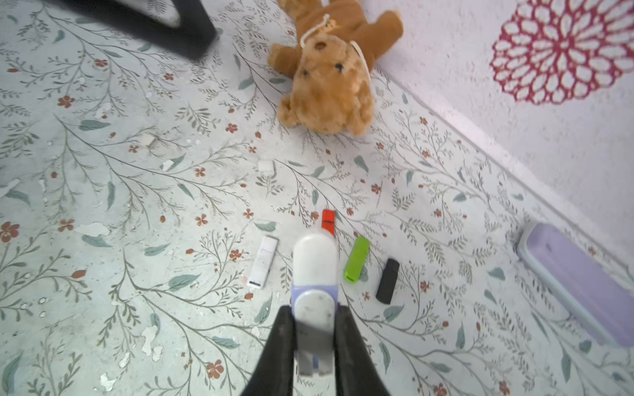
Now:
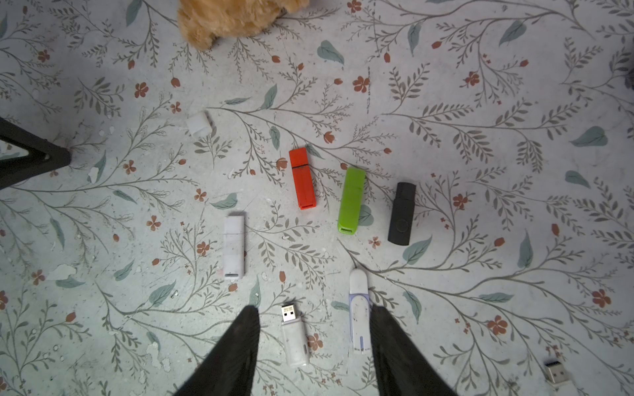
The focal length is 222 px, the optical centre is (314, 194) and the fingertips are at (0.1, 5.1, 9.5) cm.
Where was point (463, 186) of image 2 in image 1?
[427, 276]
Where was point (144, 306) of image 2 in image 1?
[161, 287]
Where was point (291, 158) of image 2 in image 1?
[323, 214]
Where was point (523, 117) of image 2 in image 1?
[463, 246]
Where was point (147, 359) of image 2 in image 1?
[139, 342]
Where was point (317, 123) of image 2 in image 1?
[344, 200]
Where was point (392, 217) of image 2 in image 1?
[381, 282]
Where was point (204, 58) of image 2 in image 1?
[283, 131]
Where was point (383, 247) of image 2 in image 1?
[371, 302]
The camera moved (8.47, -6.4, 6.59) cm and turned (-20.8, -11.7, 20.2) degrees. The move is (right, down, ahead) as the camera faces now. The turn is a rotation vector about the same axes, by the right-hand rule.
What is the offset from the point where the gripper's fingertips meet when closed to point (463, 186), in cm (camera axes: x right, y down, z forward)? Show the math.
Match in image 1: (427, 276)
Lens distortion: small, but non-square pixels can throw off triangulation
Depth by eye: about 21.1 cm
Right of the camera: about 14.3 cm
Down from the camera: about -0.7 cm
From the fingertips = (right, down, depth) - fingertips = (14.3, -0.7, 21.1) - (0.1, 5.1, 9.5) = (14.2, -5.8, 11.6) cm
Would the fingertips close on that exact spot? no
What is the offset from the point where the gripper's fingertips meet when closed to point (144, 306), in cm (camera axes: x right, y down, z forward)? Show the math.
Match in image 1: (161, 287)
Lens distortion: small
Corrected for the turn = (161, 287) rotated by (20.8, 11.7, -20.2) degrees = (251, 229)
Shift in x = 251 - 144 = 107 px
Pixels from centre = 251 - 314 = -63 px
Depth = (focal length * move right - pixels from centre * move ahead) / shift = (222 * 8.47 - (-63) * 6.59) / 107 = (1880.34 - (-415.17)) / 107 = 2295.51 / 107 = 21.5 cm
Right of the camera: about -16.5 cm
Down from the camera: about 10.2 cm
From the fingertips = (right, down, depth) - fingertips = (-16.5, 10.2, 21.5) - (0.1, 5.1, 9.5) = (-16.6, 5.1, 12.0) cm
Would the fingertips close on that exact spot? no
